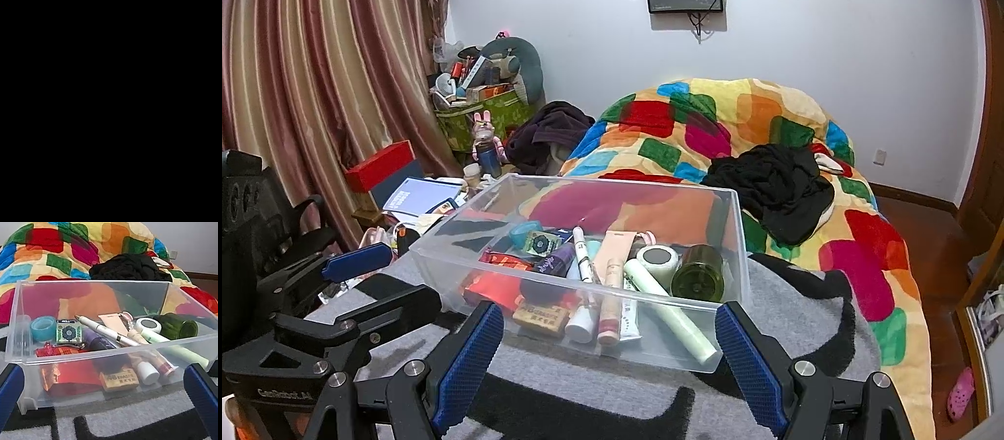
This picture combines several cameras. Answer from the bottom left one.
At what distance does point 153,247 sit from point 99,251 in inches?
12.38

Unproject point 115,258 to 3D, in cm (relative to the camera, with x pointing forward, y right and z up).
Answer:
(81.4, 2.7, 30.4)

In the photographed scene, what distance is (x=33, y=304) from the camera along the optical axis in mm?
283

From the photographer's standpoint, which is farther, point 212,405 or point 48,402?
point 48,402

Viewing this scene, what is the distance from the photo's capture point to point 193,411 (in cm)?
20.8

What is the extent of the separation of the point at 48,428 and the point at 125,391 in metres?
0.090

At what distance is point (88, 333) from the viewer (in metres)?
0.270

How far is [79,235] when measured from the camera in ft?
2.672

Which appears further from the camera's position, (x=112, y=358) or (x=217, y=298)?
(x=217, y=298)

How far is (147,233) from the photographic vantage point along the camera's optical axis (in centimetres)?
94.5

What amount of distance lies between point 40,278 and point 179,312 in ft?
1.420

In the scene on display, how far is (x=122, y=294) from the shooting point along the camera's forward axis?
323 mm

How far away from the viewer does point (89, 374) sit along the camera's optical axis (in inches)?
6.96

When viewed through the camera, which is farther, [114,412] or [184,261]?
[184,261]

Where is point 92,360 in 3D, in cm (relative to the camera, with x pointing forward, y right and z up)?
(16.6, -1.4, -2.4)

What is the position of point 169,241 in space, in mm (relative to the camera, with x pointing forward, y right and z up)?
(1870, 628, 907)

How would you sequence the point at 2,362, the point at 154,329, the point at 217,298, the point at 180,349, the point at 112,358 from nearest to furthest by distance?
the point at 112,358 → the point at 180,349 → the point at 2,362 → the point at 154,329 → the point at 217,298

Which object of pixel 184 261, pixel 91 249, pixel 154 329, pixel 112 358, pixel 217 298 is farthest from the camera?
pixel 184 261

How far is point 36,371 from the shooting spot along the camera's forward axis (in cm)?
15.2

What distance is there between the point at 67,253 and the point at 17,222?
1076 mm

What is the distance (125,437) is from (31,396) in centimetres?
9.7

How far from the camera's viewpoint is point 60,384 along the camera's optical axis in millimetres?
174
